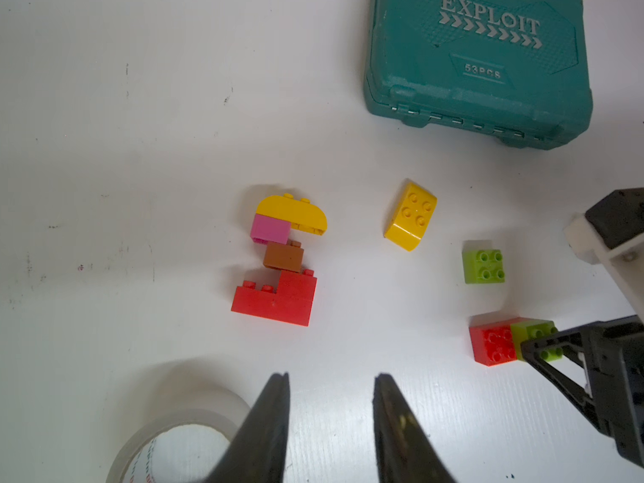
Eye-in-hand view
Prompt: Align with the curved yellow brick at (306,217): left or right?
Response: left

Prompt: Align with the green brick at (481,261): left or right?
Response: right

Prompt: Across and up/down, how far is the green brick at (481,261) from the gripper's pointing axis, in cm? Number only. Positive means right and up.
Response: [14.7, -6.6]

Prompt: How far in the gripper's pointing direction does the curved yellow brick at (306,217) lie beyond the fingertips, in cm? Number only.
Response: 16.5

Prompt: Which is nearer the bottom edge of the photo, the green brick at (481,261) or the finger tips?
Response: the finger tips

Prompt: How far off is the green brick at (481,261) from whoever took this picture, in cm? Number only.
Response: 28.0

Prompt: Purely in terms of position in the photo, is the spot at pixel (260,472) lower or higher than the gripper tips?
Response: lower

